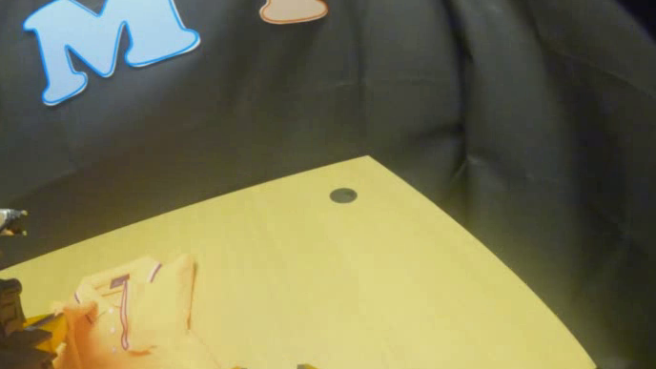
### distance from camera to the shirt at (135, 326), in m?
0.320

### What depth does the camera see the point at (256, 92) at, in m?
0.638

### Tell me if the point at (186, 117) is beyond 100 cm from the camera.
No

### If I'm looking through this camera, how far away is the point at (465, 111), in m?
0.704

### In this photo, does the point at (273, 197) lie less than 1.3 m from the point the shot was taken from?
Yes

